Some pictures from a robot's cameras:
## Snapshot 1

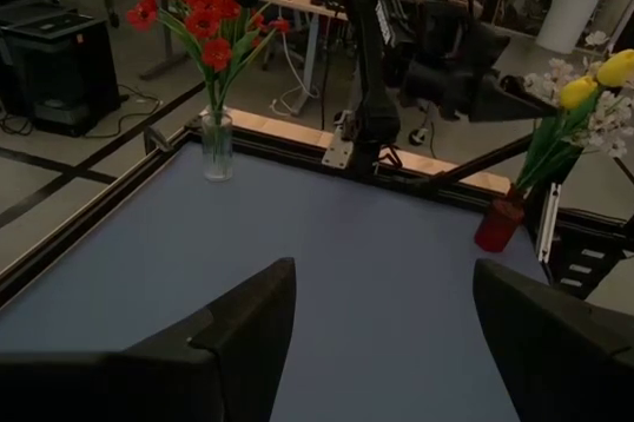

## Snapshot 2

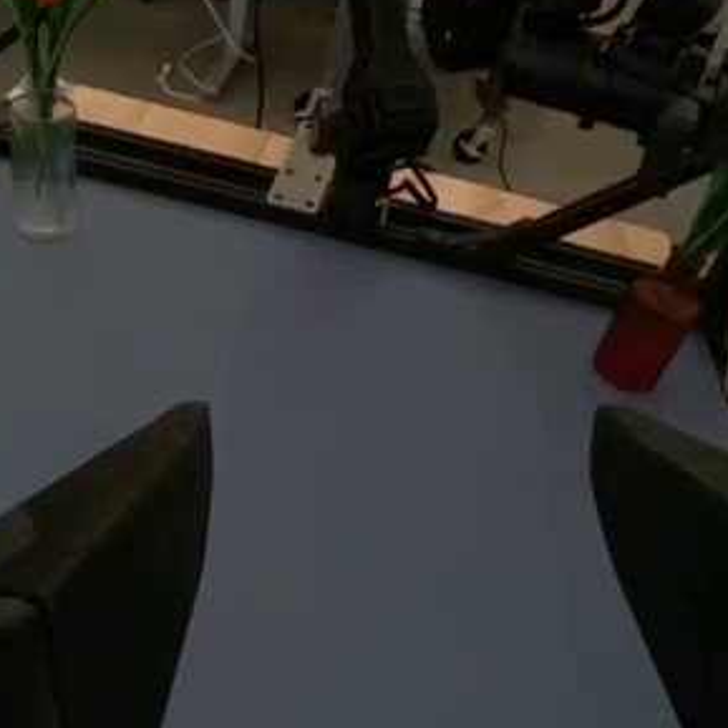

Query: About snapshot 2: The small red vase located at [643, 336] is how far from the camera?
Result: 26.2in
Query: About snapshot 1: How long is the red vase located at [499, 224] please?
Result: 4.7in
